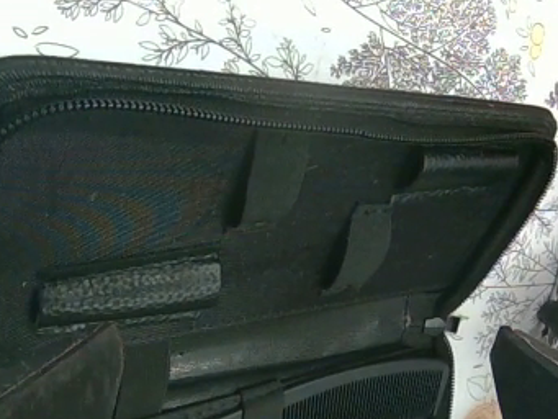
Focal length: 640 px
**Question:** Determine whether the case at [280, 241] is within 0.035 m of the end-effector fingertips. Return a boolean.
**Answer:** false

